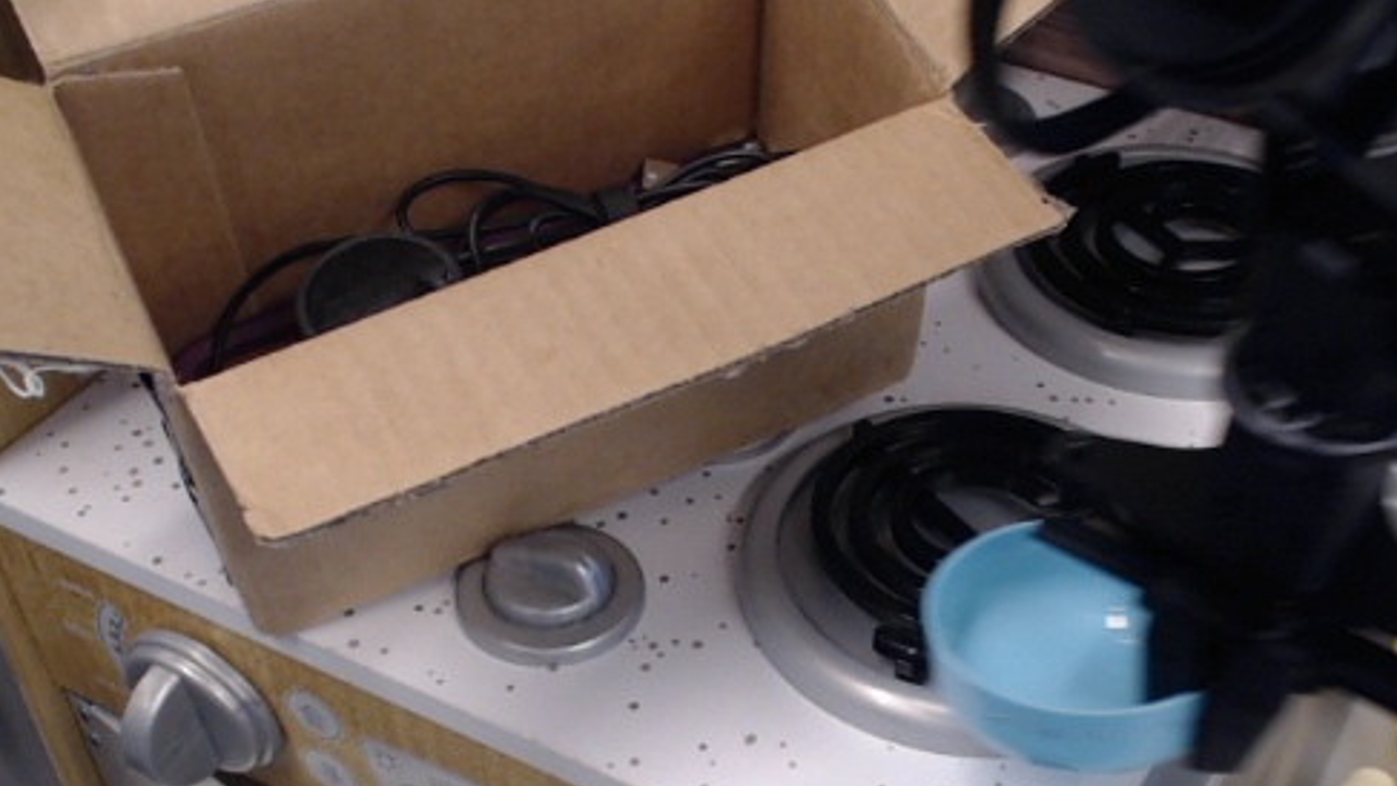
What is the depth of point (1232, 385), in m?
0.338
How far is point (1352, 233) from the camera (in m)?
0.315
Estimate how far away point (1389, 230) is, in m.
0.316
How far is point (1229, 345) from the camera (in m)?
0.345
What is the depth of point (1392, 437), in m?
0.329
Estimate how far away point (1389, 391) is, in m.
0.327
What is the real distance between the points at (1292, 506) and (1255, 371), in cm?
3.0
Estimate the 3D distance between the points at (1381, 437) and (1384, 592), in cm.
4.7
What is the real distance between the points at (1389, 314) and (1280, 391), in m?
0.033
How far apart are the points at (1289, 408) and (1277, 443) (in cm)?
0.8
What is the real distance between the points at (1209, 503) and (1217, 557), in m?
0.013
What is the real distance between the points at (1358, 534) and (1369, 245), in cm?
8.1
